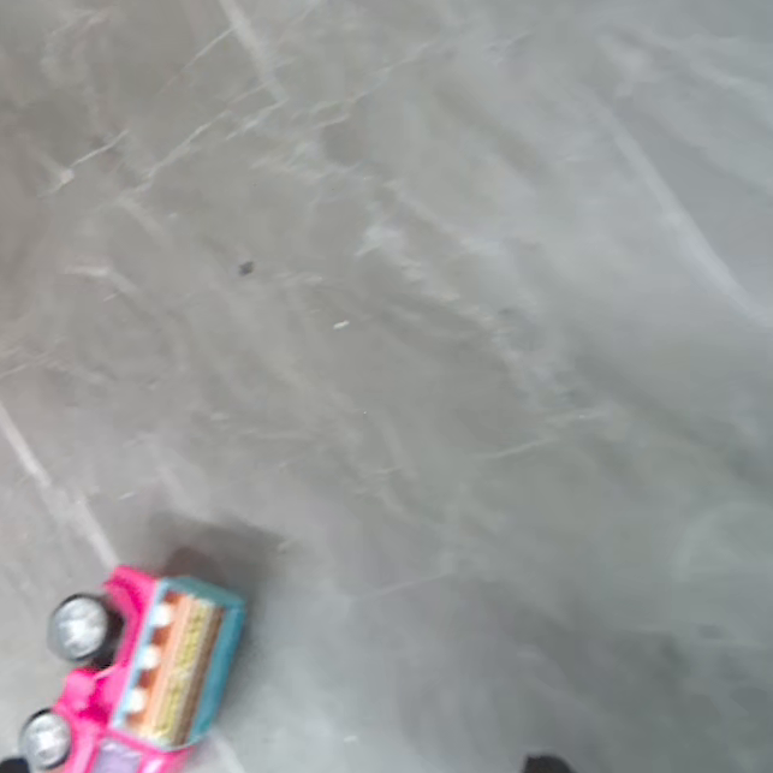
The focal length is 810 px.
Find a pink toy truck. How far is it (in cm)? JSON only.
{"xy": [149, 638], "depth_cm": 17.0}
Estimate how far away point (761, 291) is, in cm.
17.3
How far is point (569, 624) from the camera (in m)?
0.17
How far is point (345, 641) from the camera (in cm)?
18.1
